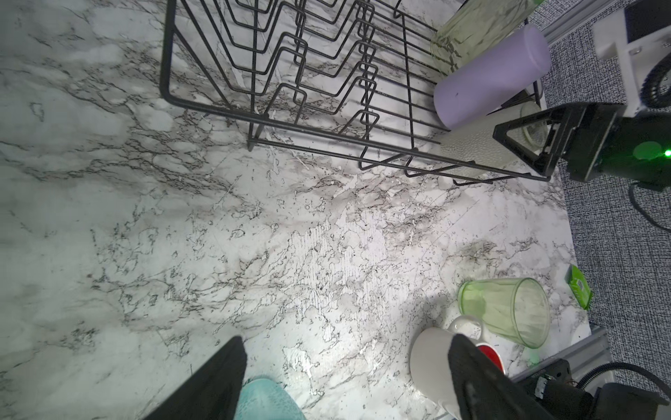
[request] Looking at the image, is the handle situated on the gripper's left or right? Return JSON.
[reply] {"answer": "right"}
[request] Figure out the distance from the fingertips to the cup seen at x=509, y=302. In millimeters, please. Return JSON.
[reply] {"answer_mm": 295}
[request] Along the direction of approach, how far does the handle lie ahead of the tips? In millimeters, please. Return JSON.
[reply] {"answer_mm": 170}
